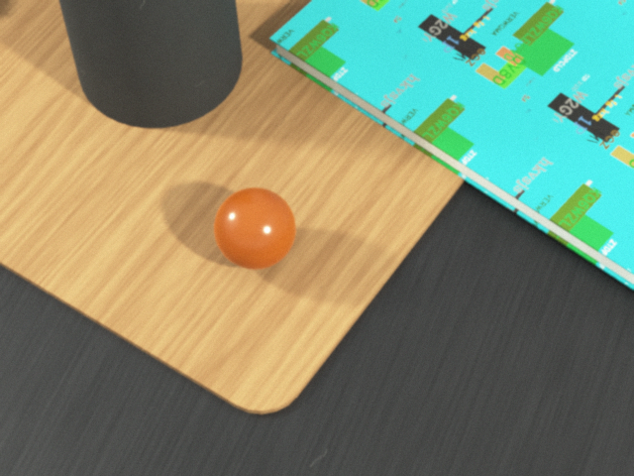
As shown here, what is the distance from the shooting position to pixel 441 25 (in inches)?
26.15

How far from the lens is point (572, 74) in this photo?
0.647m

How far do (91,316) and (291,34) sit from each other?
0.148 metres

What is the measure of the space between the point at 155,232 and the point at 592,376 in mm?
175

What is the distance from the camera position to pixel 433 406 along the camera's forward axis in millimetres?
580

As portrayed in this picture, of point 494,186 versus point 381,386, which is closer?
point 381,386

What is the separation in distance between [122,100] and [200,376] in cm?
12.3

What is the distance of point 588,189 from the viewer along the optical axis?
2.018 feet

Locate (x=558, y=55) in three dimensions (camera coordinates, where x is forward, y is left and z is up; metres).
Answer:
(0.653, -0.098, 0.074)

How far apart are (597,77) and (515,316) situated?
4.36 inches

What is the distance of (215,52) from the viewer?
0.633 meters

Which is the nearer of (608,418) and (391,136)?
(608,418)

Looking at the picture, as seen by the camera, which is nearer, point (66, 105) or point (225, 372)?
point (225, 372)

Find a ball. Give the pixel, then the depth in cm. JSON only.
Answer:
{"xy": [255, 228], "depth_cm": 58.9}

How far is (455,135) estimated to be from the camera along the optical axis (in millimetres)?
632

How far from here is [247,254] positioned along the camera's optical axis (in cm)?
59.3

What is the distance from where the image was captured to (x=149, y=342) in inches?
23.50

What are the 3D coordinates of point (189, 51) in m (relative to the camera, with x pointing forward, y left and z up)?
(0.621, 0.049, 0.072)
